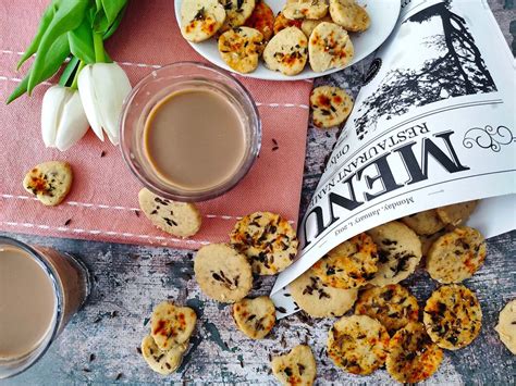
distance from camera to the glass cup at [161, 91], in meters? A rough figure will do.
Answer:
Looks like 0.56 meters.
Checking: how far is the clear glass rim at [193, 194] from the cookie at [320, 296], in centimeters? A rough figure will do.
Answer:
Close to 10 centimeters.
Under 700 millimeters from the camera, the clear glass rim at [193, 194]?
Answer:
Yes
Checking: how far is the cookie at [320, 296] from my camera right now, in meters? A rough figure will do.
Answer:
The camera is 0.57 meters from the cookie at [320, 296].
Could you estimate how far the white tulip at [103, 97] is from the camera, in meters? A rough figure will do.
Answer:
0.55 meters, roughly.
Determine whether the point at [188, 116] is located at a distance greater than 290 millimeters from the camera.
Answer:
Yes
